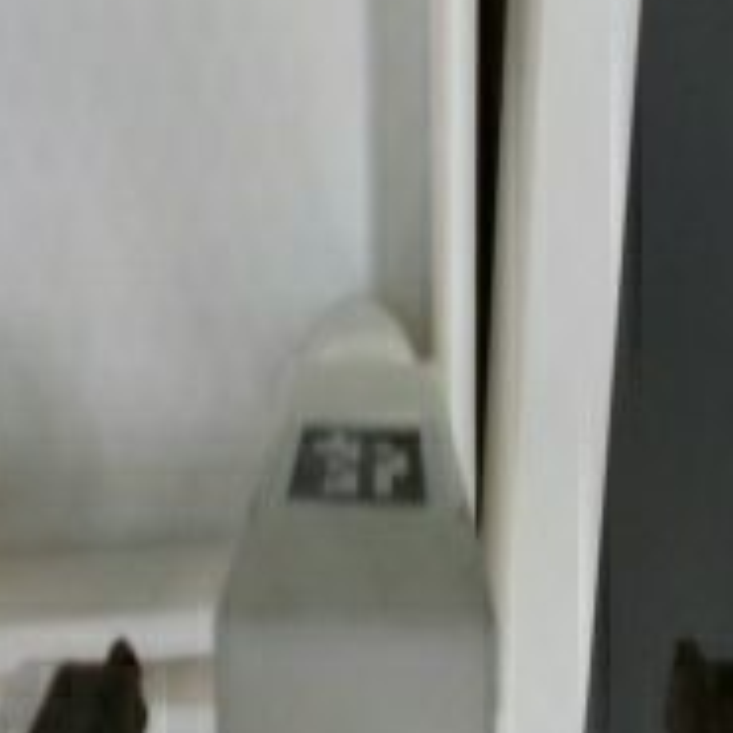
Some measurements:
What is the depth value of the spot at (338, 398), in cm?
10.8 centimetres
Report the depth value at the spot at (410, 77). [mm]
160 millimetres
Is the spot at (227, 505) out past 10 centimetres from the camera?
Yes
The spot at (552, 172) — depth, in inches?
5.4 inches
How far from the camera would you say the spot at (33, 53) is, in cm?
15.5 centimetres
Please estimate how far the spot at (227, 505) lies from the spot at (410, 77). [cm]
8.1 centimetres
